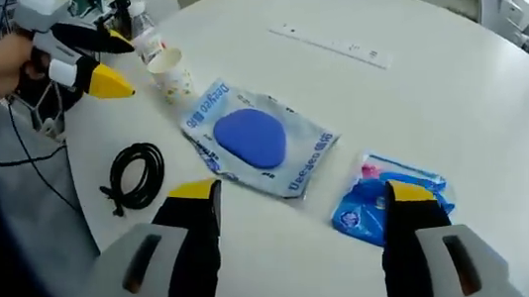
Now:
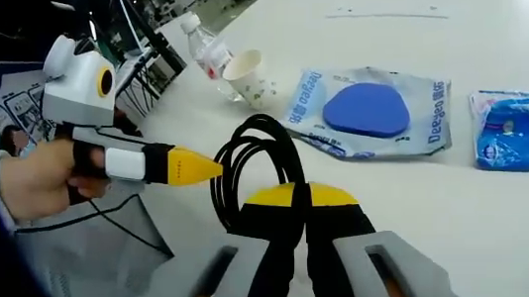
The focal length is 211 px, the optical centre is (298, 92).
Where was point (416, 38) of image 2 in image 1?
[337, 80]
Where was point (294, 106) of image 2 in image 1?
[195, 112]
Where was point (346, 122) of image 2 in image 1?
[228, 141]
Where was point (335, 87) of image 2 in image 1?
[234, 106]
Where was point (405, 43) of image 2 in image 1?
[323, 82]
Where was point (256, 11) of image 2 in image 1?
[219, 0]
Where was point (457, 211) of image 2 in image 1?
[295, 257]
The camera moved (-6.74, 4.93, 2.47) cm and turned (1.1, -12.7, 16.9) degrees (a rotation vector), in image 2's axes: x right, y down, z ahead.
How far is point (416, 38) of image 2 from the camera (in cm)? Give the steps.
Match in image 1: (337, 80)
Lens distortion: too large to triangulate
Depth by eye ~ 31.5 cm
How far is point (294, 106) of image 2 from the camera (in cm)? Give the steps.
Match in image 1: (195, 112)
Lens distortion: too large to triangulate
Depth by eye ~ 28.5 cm
